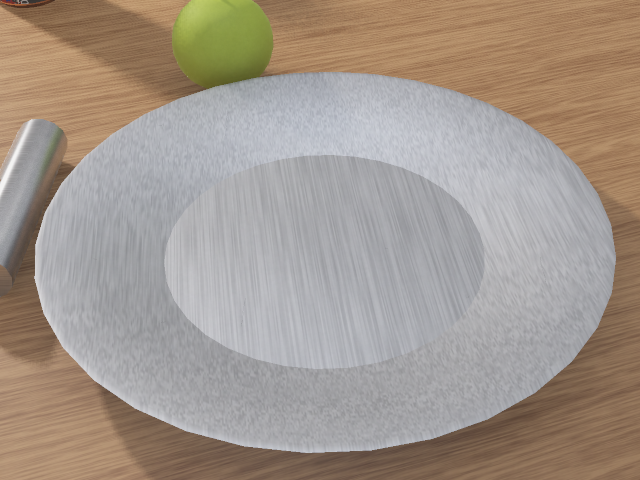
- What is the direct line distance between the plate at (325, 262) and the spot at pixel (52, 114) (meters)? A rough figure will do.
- 0.21 m
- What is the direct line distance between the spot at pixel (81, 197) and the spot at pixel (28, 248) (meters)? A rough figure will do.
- 0.04 m
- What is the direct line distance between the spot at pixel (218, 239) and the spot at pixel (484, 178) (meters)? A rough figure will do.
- 0.14 m
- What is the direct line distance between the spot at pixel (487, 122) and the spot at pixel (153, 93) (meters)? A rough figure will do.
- 0.20 m
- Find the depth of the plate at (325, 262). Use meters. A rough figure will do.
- 0.44 m
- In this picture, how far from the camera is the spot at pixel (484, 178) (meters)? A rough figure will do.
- 0.48 m
